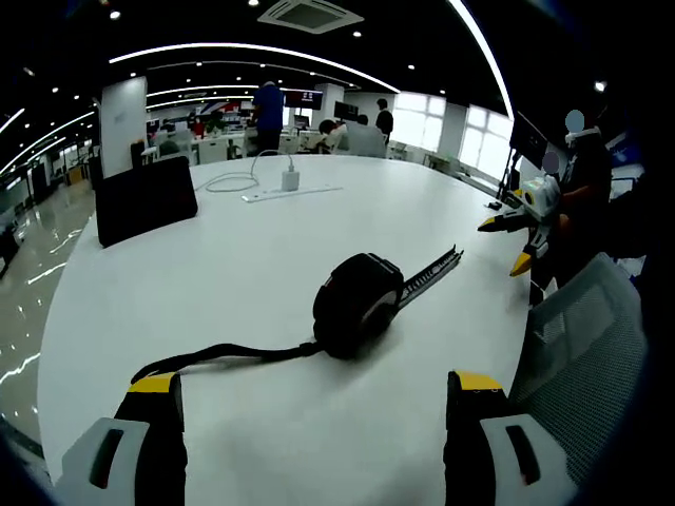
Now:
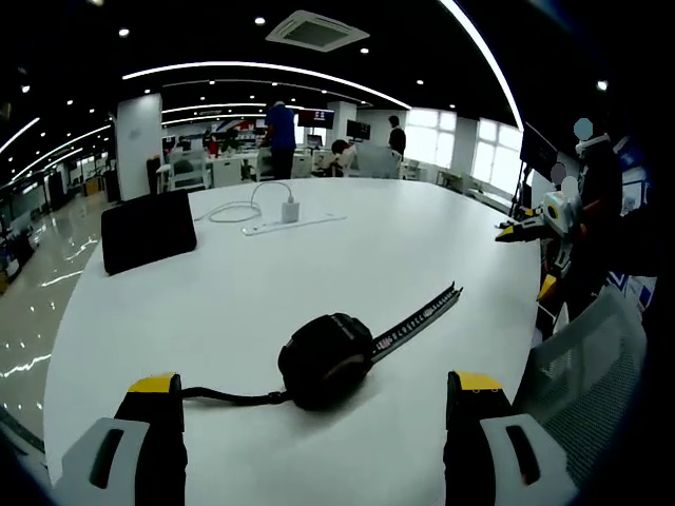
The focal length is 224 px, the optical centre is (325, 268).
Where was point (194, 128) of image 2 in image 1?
[178, 111]
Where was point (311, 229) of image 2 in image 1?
[311, 197]
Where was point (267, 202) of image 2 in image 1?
[265, 172]
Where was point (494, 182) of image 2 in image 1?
[481, 167]
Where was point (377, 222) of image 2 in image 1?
[373, 194]
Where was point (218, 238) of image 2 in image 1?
[218, 206]
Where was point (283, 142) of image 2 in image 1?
[270, 122]
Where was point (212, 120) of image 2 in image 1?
[197, 103]
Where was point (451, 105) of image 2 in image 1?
[442, 91]
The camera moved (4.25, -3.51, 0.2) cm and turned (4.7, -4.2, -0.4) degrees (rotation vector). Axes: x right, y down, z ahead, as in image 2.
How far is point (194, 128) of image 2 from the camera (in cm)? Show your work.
In image 1: (178, 111)
Lens distortion: too large to triangulate
Estimated depth ~ 466.3 cm
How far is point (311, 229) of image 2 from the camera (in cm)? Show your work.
In image 1: (311, 197)
Lens distortion: small
Corrected for the turn = (311, 197) rotated by (-4.7, 4.2, 0.4) degrees = (328, 217)
Disparity in x = 328 - 311 = 17 px
Pixels from centre = 328 - 325 = 3 px
Depth = (focal length * move right - pixels from centre * move ahead) / disparity = (224 * 4.25 - 3 * 0.2) / 17 = (952 - 0.6) / 17 = 951.4 / 17 = 56.0 cm
